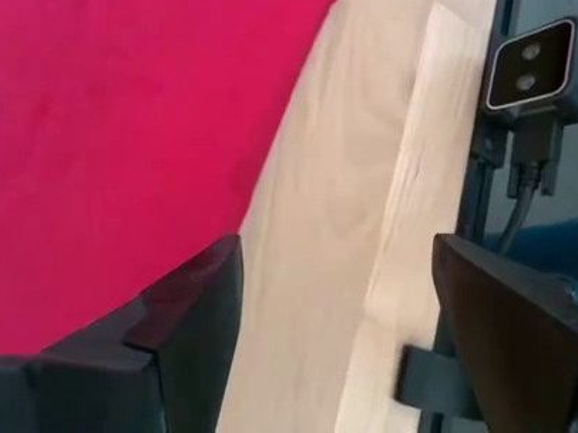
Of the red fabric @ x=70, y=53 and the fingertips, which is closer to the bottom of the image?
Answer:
The fingertips.
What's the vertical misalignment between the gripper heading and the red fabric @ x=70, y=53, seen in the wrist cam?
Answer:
Up by 0.042 meters.
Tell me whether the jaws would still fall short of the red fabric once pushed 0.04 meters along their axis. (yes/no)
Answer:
Yes.
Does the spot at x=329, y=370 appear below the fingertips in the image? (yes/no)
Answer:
Yes.
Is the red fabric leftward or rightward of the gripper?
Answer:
Left.
